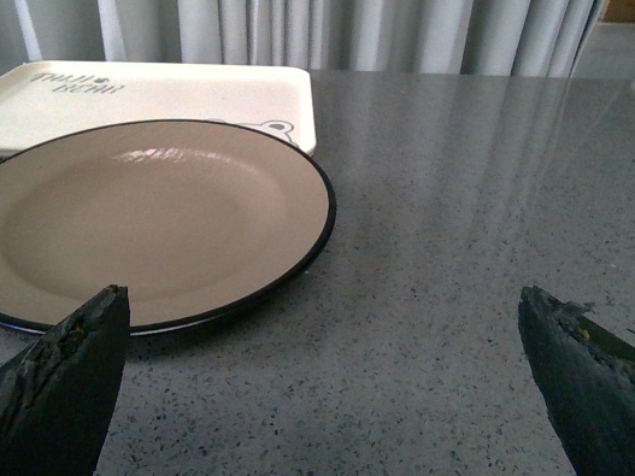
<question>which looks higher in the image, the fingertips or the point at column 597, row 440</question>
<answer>The fingertips</answer>
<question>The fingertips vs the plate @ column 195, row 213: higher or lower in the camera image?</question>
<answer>Lower</answer>
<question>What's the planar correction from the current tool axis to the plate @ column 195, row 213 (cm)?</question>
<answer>Left: 6.3 centimetres, down: 10.8 centimetres</answer>
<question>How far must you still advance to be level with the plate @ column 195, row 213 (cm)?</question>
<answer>20.2 centimetres</answer>
